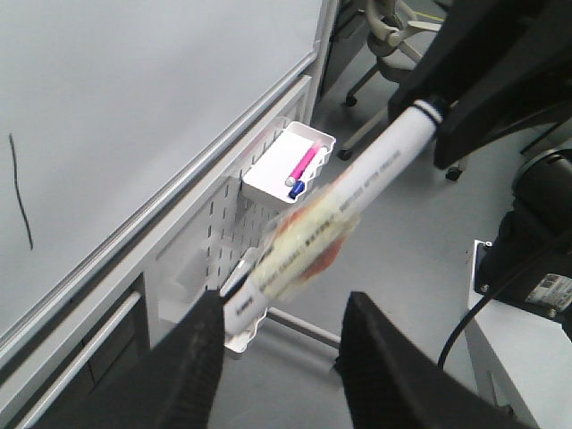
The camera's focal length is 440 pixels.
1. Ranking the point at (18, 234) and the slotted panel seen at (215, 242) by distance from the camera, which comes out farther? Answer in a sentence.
Comparing the point at (18, 234) with the slotted panel seen at (215, 242), the object at greater depth is the slotted panel seen at (215, 242).
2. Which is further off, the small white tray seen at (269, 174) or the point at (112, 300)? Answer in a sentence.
Looking at the small white tray seen at (269, 174) and the point at (112, 300), the one further back is the small white tray seen at (269, 174).
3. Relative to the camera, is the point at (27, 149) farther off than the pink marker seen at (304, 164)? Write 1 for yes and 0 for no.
0
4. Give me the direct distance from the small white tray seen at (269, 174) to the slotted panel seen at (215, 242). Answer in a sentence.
The distance separating the small white tray seen at (269, 174) and the slotted panel seen at (215, 242) is roughly 129 mm.
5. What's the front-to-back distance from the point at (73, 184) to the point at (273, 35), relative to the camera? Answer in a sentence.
Depth-wise, the point at (273, 35) exceeds the point at (73, 184) by 231 mm.
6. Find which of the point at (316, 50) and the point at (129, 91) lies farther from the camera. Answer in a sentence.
Between the point at (129, 91) and the point at (316, 50), the one that lies farther from the camera is the point at (316, 50).
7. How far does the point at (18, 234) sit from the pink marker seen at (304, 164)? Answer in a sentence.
A straight line from the pink marker seen at (304, 164) to the point at (18, 234) would be 486 mm long.
